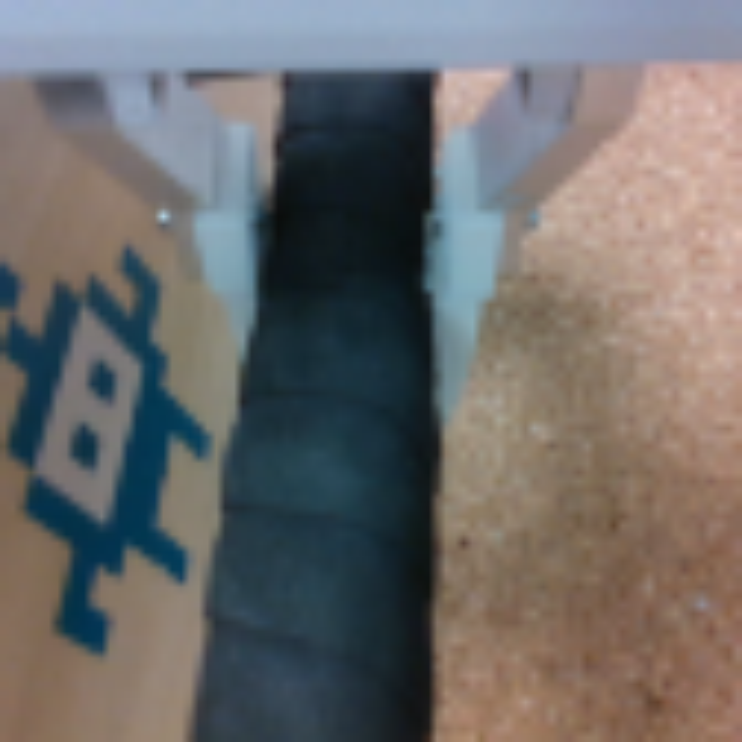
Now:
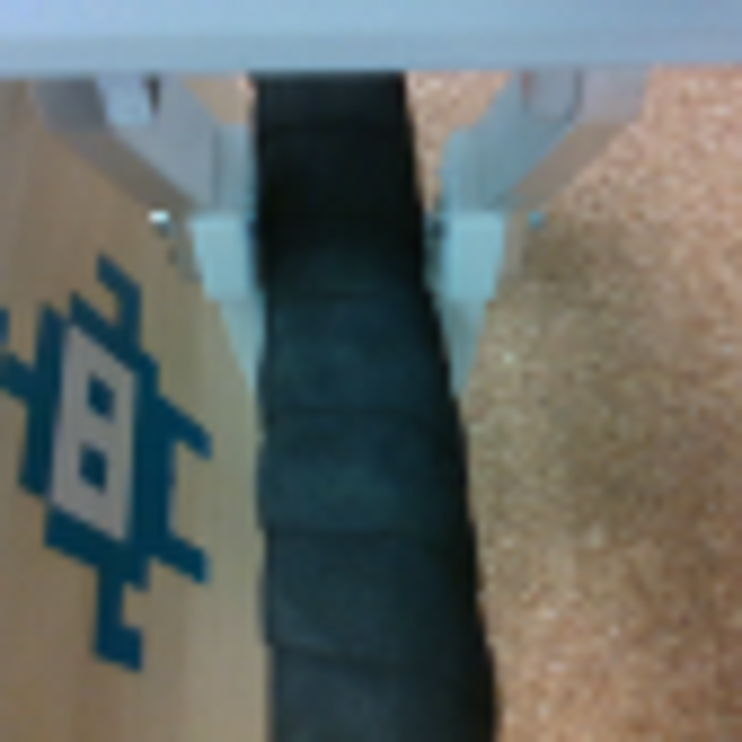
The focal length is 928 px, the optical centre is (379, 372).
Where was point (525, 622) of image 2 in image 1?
out of view
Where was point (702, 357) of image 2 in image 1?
out of view
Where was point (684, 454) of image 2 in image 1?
out of view
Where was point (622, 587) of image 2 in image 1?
out of view
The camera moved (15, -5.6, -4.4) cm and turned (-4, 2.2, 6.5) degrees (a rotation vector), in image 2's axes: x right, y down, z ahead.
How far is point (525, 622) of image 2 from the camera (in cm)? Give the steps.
In image 1: out of view, so can't triangulate
Depth by eye ≈ 27.0 cm
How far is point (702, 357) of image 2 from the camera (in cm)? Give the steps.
In image 1: out of view, so can't triangulate
Depth by eye ≈ 29.0 cm
